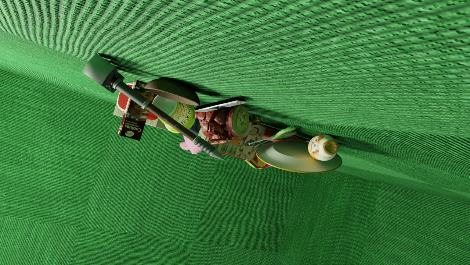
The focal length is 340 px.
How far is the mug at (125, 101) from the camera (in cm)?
96.0
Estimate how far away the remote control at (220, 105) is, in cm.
66.4
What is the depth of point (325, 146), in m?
0.77
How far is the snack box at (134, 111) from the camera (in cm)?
84.6
